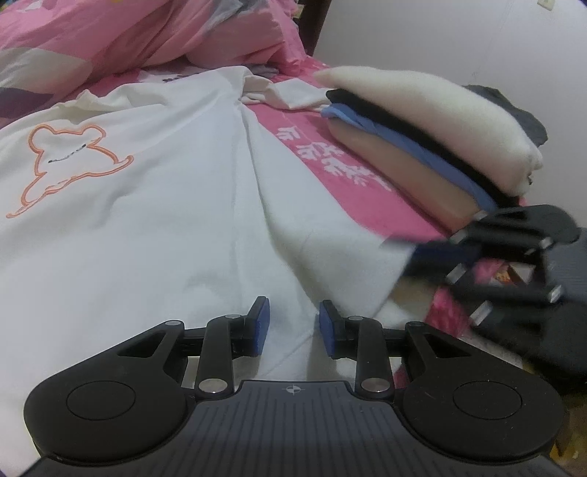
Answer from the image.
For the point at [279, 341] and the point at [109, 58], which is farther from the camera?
the point at [109, 58]
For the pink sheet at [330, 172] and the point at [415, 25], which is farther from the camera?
the point at [415, 25]
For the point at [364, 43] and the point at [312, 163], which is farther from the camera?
the point at [364, 43]
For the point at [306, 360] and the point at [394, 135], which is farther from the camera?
the point at [394, 135]
